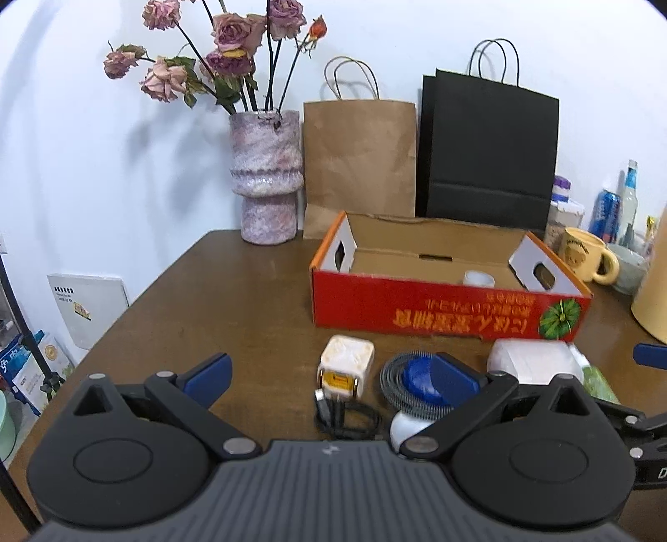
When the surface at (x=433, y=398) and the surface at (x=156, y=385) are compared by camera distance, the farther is the surface at (x=433, y=398).
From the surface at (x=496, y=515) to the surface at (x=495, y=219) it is 56.2 centimetres.
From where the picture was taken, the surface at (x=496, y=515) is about 3.6 centimetres away.
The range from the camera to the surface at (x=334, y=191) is 55.9 centimetres.
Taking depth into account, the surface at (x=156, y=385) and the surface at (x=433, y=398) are 20.9 centimetres apart.
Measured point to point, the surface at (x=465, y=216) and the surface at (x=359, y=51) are 37.9 centimetres apart.
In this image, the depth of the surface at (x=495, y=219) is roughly 50.6 centimetres.
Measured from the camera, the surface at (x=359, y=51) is 48.4 centimetres away.
